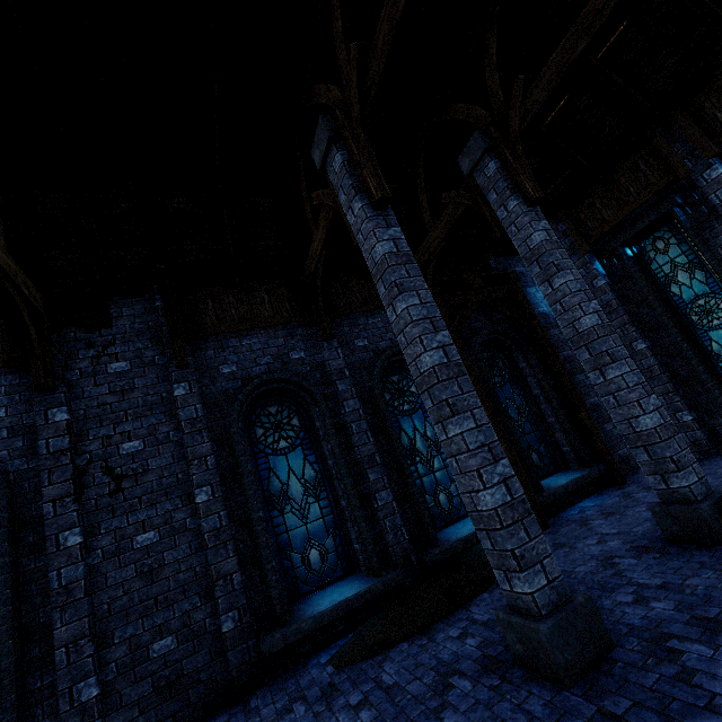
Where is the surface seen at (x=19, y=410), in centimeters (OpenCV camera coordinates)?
(-550, 79, 582)

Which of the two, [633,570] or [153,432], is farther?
[153,432]

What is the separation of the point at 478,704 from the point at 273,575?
3.50 meters

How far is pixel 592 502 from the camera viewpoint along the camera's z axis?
8.26 m

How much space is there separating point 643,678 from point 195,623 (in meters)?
5.60

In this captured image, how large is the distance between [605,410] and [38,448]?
12778 millimetres

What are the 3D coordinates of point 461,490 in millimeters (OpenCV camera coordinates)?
(1146, 1466, 4098)

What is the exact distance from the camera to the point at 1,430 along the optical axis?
5637 millimetres

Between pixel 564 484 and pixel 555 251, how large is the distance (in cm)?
537

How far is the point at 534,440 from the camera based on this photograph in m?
9.45

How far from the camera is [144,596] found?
5.40m

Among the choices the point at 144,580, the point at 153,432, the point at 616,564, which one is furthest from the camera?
the point at 153,432

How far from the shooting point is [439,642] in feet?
15.6

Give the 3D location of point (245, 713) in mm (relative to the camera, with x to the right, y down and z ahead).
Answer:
(-1538, 4688, 4801)

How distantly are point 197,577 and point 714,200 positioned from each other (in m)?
12.1

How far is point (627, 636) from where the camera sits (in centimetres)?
356

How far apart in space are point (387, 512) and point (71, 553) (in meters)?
5.05

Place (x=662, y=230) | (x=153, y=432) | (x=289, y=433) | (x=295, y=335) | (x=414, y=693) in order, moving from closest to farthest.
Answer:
(x=414, y=693)
(x=153, y=432)
(x=289, y=433)
(x=295, y=335)
(x=662, y=230)

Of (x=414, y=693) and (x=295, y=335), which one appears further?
(x=295, y=335)

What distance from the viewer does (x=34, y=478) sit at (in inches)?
218

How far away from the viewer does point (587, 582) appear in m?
4.86

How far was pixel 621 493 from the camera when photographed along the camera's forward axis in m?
8.15

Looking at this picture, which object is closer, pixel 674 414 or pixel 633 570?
pixel 633 570
